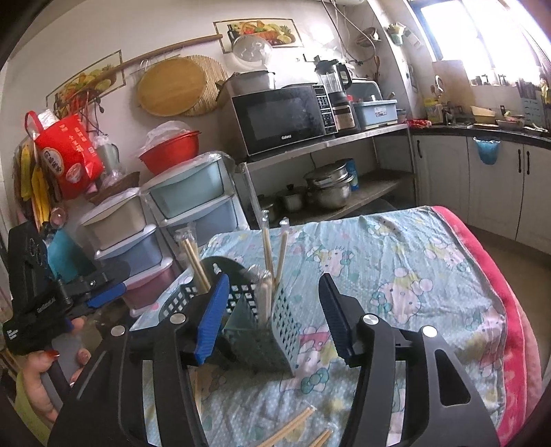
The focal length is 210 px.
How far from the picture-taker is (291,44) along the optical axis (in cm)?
102.4

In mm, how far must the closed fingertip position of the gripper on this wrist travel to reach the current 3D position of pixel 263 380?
201

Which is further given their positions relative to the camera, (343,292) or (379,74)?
(379,74)

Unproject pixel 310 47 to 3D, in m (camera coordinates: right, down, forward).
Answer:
(0.258, -1.254, 1.071)

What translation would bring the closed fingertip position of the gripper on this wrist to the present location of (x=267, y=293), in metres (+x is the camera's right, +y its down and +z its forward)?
(-0.006, 0.016, 0.031)

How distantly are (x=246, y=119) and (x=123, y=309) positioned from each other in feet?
3.829

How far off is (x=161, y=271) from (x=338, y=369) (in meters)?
0.783

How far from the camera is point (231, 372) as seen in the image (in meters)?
0.254

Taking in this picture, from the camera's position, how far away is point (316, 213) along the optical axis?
1046mm

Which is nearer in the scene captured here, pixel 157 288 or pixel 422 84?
pixel 157 288

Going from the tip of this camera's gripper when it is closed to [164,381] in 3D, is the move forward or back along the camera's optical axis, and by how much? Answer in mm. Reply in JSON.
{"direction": "back", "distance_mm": 86}

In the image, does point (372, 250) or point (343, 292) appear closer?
point (343, 292)

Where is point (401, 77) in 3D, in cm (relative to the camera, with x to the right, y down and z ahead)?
(99.2, -115.1, 110.6)

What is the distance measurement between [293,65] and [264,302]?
1432 mm

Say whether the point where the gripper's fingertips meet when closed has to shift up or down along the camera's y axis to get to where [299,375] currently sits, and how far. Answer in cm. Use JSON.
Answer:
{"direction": "down", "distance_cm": 15.9}

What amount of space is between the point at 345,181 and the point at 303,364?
875 mm

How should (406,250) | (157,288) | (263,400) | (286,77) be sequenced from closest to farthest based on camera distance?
(263,400) → (406,250) → (157,288) → (286,77)

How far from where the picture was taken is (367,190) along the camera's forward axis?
115.5 cm

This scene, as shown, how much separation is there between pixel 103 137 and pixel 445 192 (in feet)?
6.659

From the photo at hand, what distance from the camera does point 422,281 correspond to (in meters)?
0.290

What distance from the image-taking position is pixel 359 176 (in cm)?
143.4

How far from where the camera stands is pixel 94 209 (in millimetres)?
616

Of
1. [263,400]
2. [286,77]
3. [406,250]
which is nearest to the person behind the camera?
[263,400]

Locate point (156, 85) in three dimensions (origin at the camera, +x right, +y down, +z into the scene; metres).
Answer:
(-0.607, -0.735, 0.793)

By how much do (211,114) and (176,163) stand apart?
1.422 feet

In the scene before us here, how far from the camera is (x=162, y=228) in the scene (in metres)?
0.763

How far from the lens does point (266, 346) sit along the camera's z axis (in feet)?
0.694
